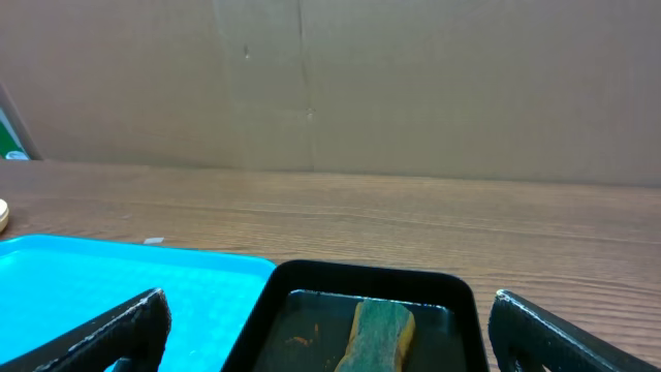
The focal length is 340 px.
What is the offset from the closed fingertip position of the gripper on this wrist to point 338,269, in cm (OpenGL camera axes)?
(1.1, -5.0, -24.1)

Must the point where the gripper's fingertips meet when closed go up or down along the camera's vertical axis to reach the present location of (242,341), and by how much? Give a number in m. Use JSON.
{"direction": "down", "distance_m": 0.091}

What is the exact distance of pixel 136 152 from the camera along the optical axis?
75.3 centimetres

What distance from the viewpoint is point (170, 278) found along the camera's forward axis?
1.272 ft

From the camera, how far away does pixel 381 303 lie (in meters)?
0.30

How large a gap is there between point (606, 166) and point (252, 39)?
631 mm

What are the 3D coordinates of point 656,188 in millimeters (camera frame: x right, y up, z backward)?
(533, -6, -539)

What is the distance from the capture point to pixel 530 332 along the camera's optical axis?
76mm

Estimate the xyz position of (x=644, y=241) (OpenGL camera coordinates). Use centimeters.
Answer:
(39.7, -7.1, -41.6)

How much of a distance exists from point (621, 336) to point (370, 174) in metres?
0.42

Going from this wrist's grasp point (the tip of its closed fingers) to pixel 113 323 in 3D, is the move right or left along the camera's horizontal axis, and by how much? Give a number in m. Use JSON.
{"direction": "left", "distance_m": 0.046}

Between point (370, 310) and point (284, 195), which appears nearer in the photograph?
point (370, 310)

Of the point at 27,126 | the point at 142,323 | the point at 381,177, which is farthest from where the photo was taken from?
the point at 27,126

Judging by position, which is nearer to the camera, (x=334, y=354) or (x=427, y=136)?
(x=334, y=354)

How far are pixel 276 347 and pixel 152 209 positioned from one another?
372mm

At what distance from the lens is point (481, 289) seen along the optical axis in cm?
35.2

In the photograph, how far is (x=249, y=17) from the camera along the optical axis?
0.55 m

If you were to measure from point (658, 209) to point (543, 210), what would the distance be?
0.525ft

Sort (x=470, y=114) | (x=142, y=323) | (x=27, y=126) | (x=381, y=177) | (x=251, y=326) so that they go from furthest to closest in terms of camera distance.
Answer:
(x=27, y=126) > (x=381, y=177) > (x=470, y=114) > (x=251, y=326) > (x=142, y=323)

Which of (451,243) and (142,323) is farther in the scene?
(451,243)

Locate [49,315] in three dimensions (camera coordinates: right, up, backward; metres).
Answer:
(-0.288, -0.136, -0.343)

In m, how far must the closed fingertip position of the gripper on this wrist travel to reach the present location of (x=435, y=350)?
0.23

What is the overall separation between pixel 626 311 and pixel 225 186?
1.894ft

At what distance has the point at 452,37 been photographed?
50.8 centimetres

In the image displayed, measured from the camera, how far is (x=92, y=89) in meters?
0.70

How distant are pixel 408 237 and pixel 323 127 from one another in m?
0.27

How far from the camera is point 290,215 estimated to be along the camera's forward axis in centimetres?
51.5
